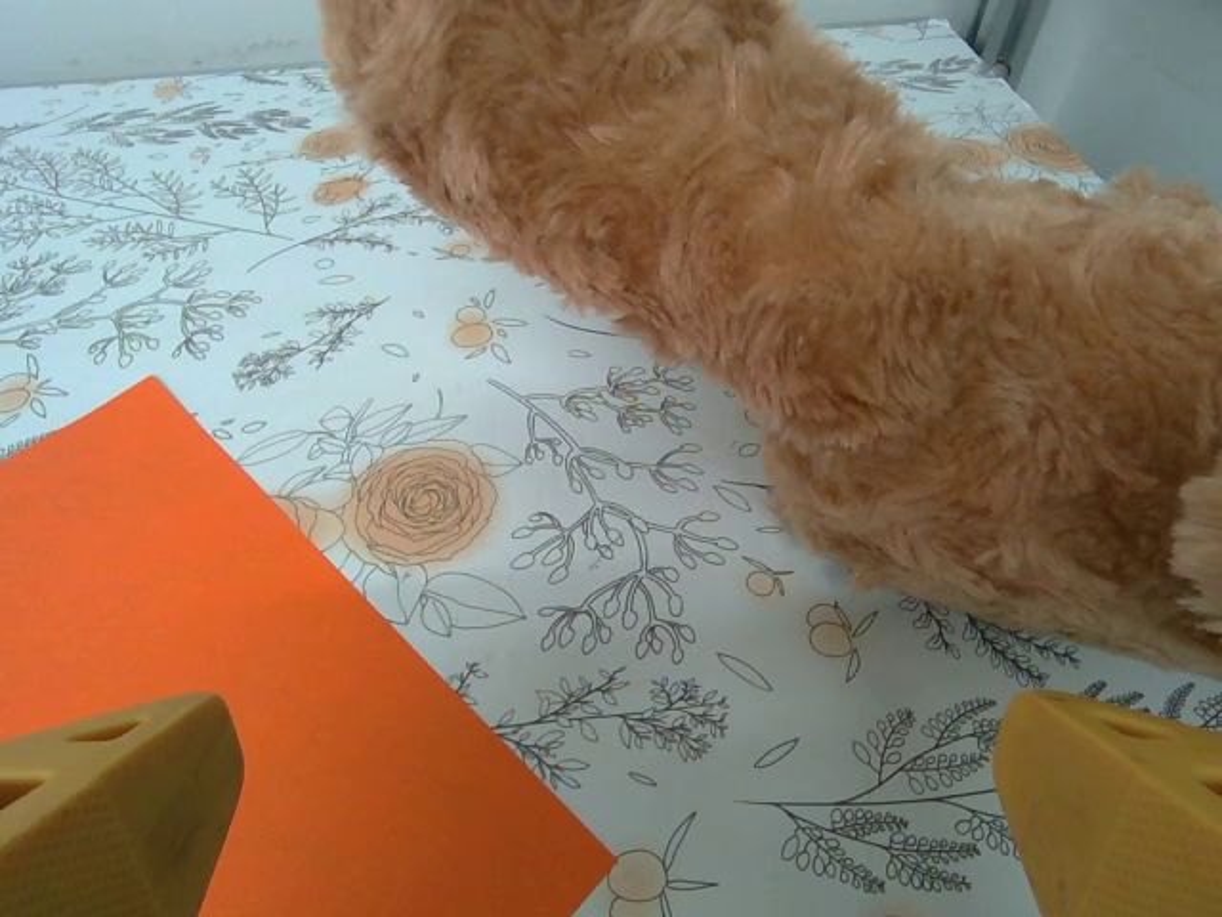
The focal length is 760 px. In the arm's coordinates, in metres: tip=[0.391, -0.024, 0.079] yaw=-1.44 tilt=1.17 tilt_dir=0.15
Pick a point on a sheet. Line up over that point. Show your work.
Sheet: pixel (230, 629)
Where the gripper would land: (627, 859)
Error right in the image ≈ -0.091 m
Error up in the image ≈ 0.048 m
Image right, in the arm's axes = (cos(yaw), sin(yaw)) = (cos(-1.44), sin(-1.44)) = (0.130, -0.991)
Image up, in the arm's axes = (-sin(yaw), cos(yaw)) = (0.991, 0.130)
Move = error right × image right + error up × image up = -0.091 × (0.130, -0.991) + 0.048 × (0.991, 0.130) = (0.036, 0.096) m
Target = tip + move = (0.391, -0.024) + (0.036, 0.096) = (0.427, 0.072) m
Length of the move = √(0.036² + 0.096²) = 0.103 m
Already lined up (within 0.02 m)? 0.103 ≥ 0.02, so no
